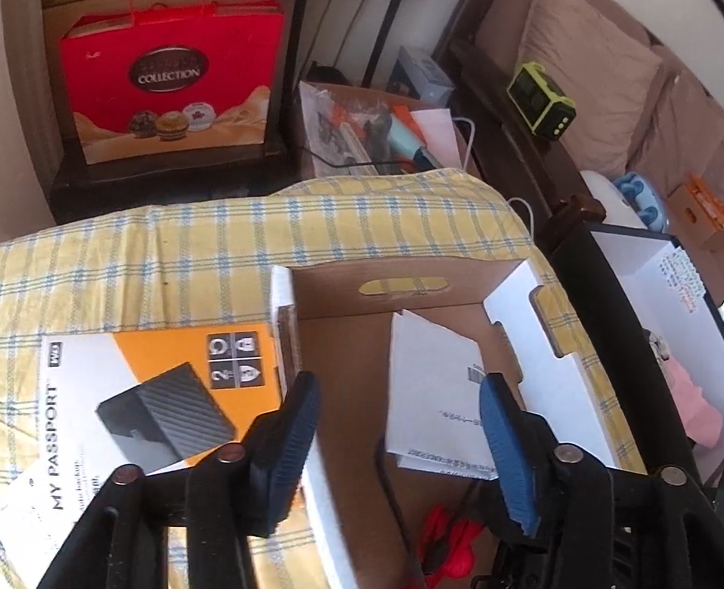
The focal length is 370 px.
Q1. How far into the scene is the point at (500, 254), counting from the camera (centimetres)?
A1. About 34.7 centimetres.

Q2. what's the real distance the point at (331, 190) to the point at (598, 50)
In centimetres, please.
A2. 89.7 centimetres

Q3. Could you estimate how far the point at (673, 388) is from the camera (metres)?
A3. Maybe 0.375 metres.

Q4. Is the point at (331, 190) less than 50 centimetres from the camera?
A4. yep

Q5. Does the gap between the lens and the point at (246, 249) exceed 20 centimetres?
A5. yep

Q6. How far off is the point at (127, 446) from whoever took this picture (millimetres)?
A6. I'd say 148 millimetres.

